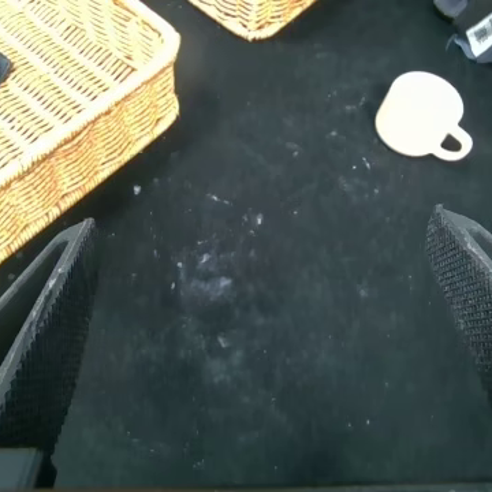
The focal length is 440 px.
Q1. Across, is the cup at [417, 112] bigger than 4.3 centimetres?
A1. yes

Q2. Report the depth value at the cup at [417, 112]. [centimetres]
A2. 32.7 centimetres

